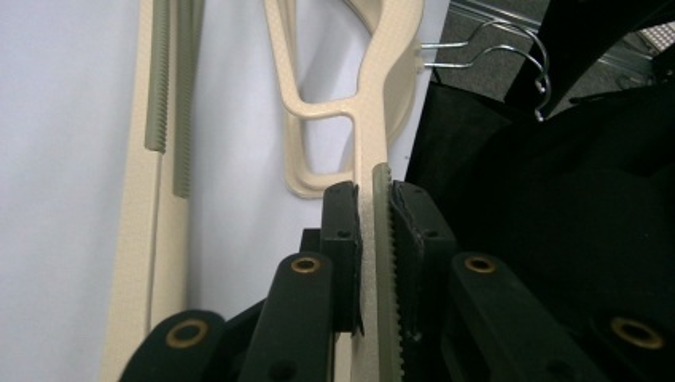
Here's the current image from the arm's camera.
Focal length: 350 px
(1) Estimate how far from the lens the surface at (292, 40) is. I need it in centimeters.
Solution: 18.5 centimeters
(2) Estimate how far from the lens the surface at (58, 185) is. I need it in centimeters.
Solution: 14.9 centimeters
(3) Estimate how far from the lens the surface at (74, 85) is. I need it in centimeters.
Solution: 16.7 centimeters
